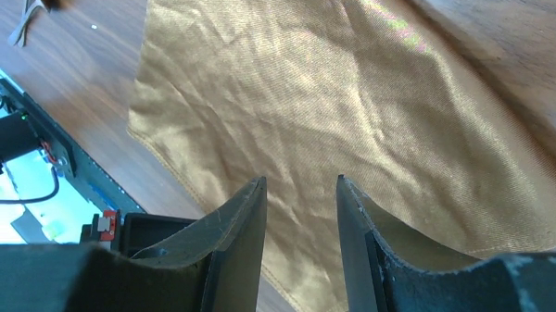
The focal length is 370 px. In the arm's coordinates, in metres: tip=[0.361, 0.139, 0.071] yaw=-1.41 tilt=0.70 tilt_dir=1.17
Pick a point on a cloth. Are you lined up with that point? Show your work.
Cloth: pixel (289, 71)
Where the gripper would land if lowered vertically: (367, 127)
Offset right in the picture ≈ -0.050 m
Offset up in the picture ≈ 0.020 m
Picture right, in the arm's axes = (cos(yaw), sin(yaw)) = (cos(-1.41), sin(-1.41)) = (0.160, -0.987)
Picture up, in the arm's axes = (-sin(yaw), cos(yaw)) = (0.987, 0.160)
Move = offset right × picture right + offset up × picture up = -0.050 × (0.160, -0.987) + 0.020 × (0.987, 0.160) = (0.012, 0.053) m
Goal = tip + move = (0.361, 0.139) + (0.012, 0.053) = (0.373, 0.192) m
Distance to move = √(0.012² + 0.053²) = 0.054 m
Lined up (within 0.02 m)? 0.054 ≥ 0.02, so no
